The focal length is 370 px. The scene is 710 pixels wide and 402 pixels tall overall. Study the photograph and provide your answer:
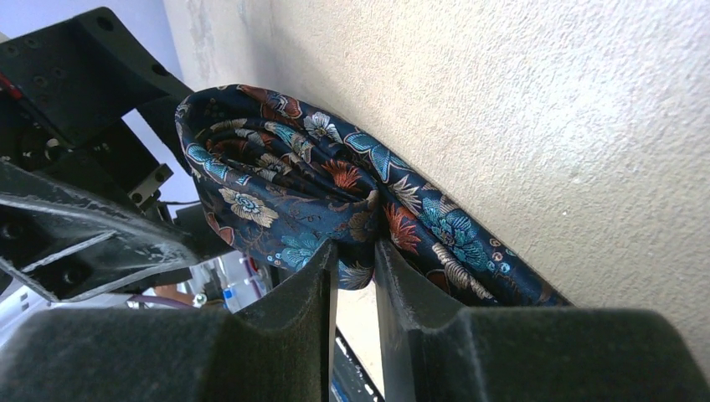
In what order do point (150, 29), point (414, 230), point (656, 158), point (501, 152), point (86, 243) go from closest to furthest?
point (656, 158) → point (501, 152) → point (414, 230) → point (86, 243) → point (150, 29)

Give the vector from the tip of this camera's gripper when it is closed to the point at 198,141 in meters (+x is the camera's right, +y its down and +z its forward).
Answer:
(-0.067, -0.042, 0.001)

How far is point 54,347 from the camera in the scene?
0.032 m

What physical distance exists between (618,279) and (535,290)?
2.0cm

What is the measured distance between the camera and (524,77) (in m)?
0.079

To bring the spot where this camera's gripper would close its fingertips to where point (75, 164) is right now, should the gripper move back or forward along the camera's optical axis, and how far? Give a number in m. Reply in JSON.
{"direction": "forward", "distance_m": 0.026}

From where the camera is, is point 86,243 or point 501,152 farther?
point 86,243

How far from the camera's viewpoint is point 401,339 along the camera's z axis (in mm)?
68

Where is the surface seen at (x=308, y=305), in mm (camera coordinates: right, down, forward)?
(-11, 21, 78)

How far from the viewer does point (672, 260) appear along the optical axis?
0.215ft

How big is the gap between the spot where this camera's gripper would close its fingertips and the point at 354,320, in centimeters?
9.4

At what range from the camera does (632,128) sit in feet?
0.212

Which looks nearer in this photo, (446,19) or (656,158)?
(656,158)

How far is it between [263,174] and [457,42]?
0.091 meters

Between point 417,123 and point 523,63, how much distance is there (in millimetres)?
41

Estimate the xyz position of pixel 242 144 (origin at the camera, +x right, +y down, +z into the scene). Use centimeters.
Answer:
(-5.4, -2.8, 16.3)

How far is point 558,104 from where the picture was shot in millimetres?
75

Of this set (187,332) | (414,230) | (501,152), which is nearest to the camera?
(187,332)

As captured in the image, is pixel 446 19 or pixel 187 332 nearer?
pixel 187 332

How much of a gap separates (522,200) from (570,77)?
0.100 feet

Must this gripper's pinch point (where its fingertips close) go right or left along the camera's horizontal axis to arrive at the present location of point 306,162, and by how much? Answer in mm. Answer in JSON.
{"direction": "left", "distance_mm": 22}

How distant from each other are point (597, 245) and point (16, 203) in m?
0.186

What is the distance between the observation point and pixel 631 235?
7.0 centimetres

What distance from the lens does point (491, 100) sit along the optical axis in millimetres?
88

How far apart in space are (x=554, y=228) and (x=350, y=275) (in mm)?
81

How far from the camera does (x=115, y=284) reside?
15.8cm

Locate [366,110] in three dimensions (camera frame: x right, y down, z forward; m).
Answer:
(0.002, -0.037, 0.137)
